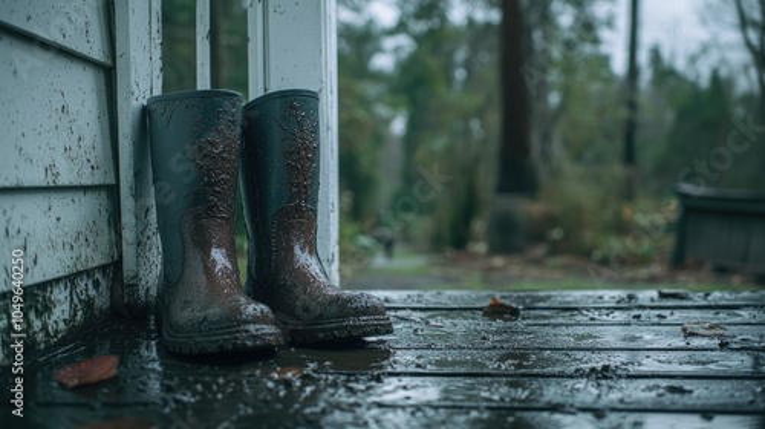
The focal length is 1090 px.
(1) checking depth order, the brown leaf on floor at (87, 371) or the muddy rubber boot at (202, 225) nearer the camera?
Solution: The brown leaf on floor, by the look of it.
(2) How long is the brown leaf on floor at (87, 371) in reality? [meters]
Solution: I'd say 0.08 metres.
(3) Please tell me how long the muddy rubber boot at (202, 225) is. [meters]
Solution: Roughly 0.38 metres.
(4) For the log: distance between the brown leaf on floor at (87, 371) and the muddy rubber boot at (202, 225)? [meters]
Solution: Roughly 0.31 metres.
